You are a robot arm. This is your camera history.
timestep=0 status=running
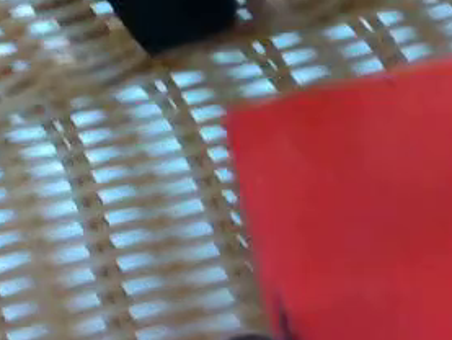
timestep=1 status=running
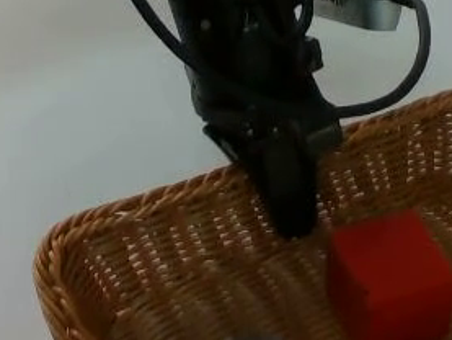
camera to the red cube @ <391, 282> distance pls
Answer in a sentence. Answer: From where the picture was taken, the red cube @ <391, 282> is about 0.50 metres away.
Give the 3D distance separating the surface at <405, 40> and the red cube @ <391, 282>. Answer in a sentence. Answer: In the real scene, the surface at <405, 40> and the red cube @ <391, 282> are separated by 0.27 metres, point to point.
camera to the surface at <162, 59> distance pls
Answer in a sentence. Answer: In camera coordinates, the surface at <162, 59> has a depth of 0.69 metres.
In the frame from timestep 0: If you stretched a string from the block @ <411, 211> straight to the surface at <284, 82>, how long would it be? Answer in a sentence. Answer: As the crow flies, the block @ <411, 211> to the surface at <284, 82> is 0.07 metres.
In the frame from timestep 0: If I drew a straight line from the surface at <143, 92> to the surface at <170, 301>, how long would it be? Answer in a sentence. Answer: The Euclidean distance from the surface at <143, 92> to the surface at <170, 301> measures 0.05 metres.
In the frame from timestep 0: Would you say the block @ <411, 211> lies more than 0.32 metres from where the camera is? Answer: nope
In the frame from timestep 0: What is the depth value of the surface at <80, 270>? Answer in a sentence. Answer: The surface at <80, 270> is at a depth of 0.22 metres.
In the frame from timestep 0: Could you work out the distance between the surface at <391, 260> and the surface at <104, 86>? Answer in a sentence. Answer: A straight line from the surface at <391, 260> to the surface at <104, 86> would be 0.09 metres long.
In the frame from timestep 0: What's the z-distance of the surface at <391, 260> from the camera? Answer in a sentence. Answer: The camera is separated from the surface at <391, 260> by 0.17 metres.
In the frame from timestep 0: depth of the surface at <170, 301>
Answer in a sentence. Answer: Measured from the camera, the surface at <170, 301> is 0.22 metres away.
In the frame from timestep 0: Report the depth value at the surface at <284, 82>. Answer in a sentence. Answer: The range from the camera to the surface at <284, 82> is 0.23 metres.
